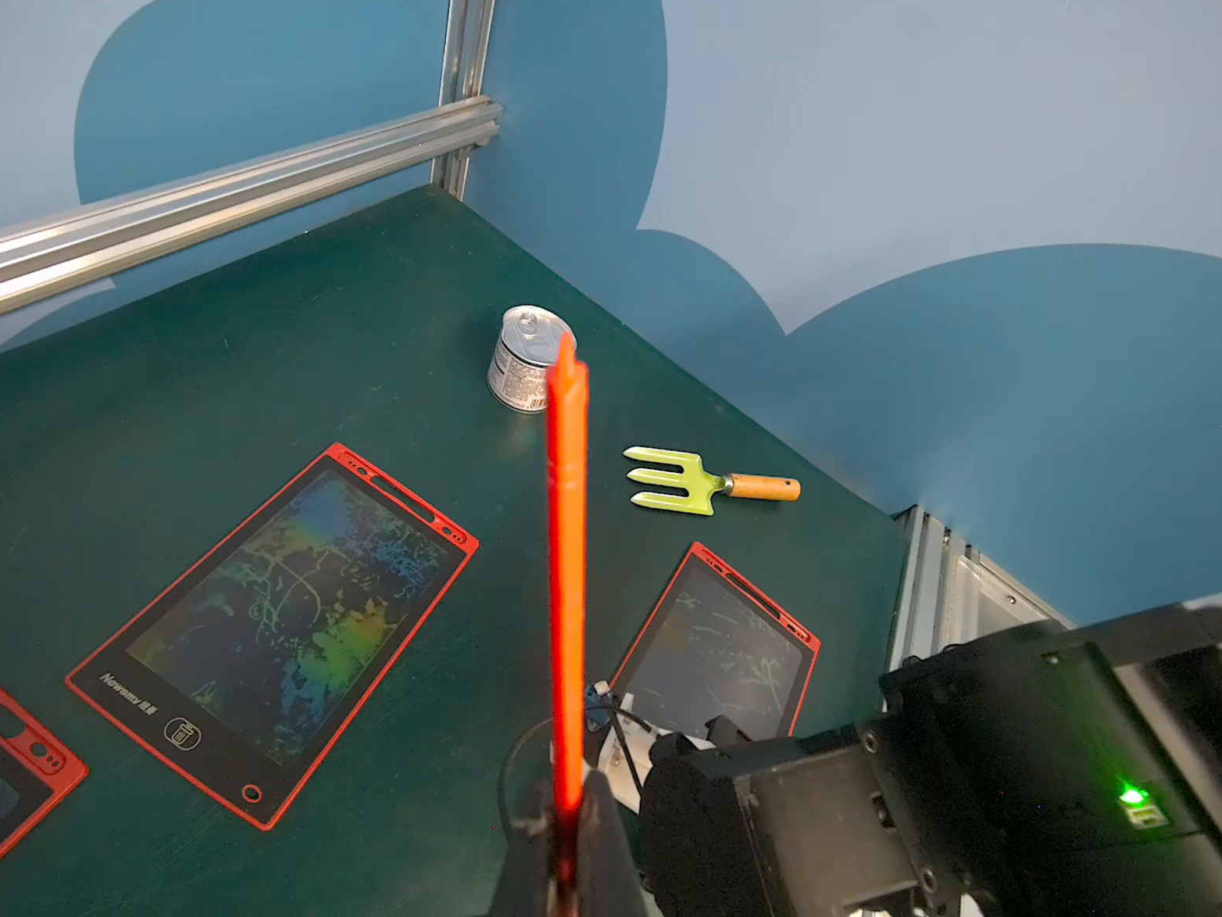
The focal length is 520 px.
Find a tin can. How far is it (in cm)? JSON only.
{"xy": [532, 332], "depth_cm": 48.4}
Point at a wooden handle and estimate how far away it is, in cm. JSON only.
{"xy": [766, 488], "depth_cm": 54.3}
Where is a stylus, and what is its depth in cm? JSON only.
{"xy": [568, 573], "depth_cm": 6.6}
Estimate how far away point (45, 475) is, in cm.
34.6
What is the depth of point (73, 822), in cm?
26.7
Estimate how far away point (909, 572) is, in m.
0.571
